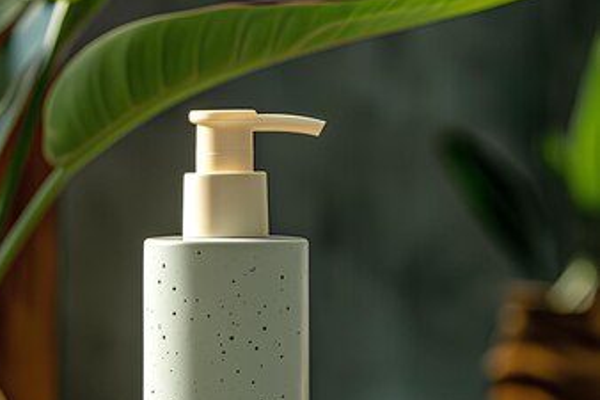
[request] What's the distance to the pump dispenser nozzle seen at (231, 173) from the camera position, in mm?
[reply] 1131 mm
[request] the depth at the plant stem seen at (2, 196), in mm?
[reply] 1371 mm
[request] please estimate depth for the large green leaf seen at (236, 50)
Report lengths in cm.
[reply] 124.3 cm
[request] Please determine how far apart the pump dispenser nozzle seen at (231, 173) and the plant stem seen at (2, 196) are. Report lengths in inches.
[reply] 10.1 in
